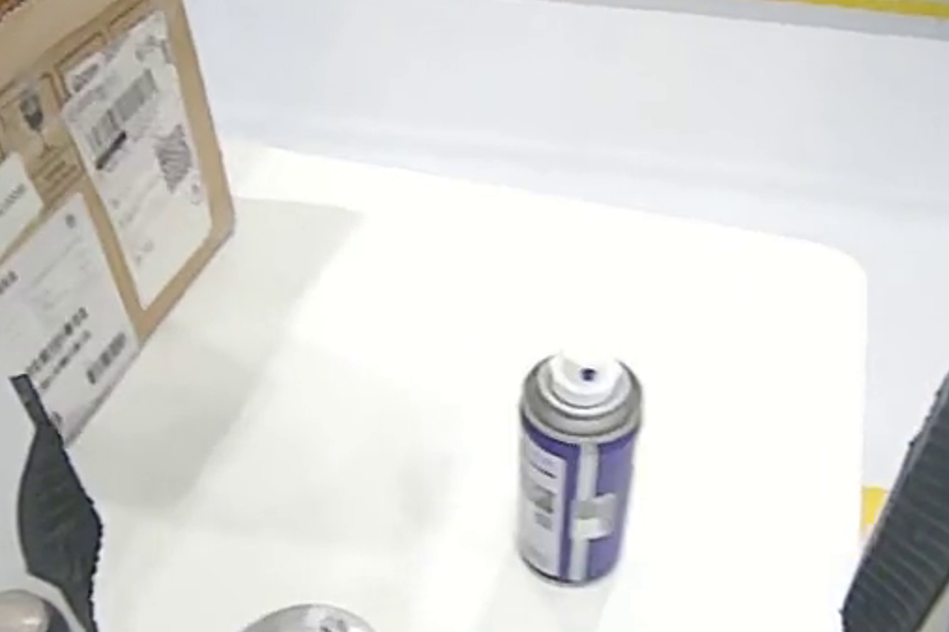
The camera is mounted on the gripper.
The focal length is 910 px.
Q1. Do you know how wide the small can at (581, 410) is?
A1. 3.9 centimeters.

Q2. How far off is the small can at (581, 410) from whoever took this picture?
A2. 29.6 centimeters.

